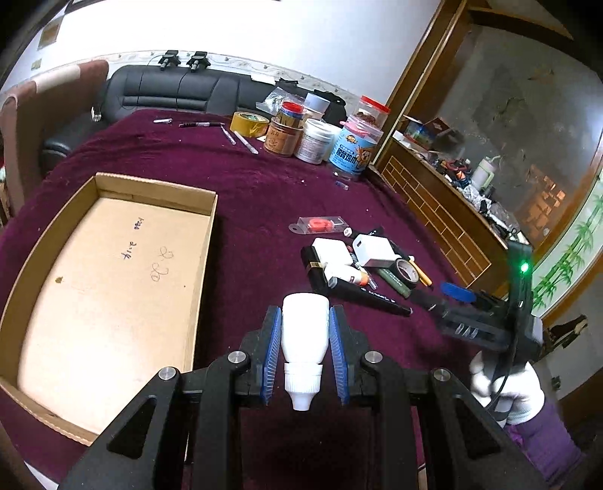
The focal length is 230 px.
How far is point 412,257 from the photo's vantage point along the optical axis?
41.0cm

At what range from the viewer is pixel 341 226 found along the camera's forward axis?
385mm

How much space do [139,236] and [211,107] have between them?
1331 millimetres

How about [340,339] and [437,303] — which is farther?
[437,303]

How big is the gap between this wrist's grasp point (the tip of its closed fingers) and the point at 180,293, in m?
0.144

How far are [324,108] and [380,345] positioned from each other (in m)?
0.616

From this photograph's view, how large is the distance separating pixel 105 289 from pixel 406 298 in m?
0.399

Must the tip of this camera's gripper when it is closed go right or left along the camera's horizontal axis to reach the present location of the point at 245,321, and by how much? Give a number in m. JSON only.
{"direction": "left", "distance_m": 0.057}

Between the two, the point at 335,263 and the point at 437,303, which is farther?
the point at 335,263

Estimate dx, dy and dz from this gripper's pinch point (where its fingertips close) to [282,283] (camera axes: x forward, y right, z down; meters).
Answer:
(0.141, -0.024, -0.001)

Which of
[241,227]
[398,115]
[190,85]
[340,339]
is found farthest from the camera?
[398,115]

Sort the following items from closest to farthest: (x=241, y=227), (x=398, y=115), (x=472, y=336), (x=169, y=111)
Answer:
(x=472, y=336) → (x=241, y=227) → (x=169, y=111) → (x=398, y=115)

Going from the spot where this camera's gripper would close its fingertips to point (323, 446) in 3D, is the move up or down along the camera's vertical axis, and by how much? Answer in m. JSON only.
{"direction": "down", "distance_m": 0.138}

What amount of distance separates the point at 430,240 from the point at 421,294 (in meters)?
0.322

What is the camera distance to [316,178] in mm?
515

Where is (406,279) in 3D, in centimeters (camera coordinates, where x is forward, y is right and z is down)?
(34.5, 16.7, 4.0)

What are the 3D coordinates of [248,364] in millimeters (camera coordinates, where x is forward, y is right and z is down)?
(76, -20, 40)

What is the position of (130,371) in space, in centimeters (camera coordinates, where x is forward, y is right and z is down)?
(13.4, -14.3, 9.8)

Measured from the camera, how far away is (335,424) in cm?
17.4

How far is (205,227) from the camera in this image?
279 mm

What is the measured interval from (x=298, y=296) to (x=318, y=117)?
0.623m

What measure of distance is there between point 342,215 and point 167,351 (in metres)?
0.375

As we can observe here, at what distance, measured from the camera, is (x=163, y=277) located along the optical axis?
0.208 meters

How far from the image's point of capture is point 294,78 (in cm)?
134.0

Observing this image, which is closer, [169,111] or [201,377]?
[201,377]

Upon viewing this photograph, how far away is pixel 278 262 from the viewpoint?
29.4 centimetres

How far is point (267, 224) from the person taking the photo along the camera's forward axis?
33.9cm
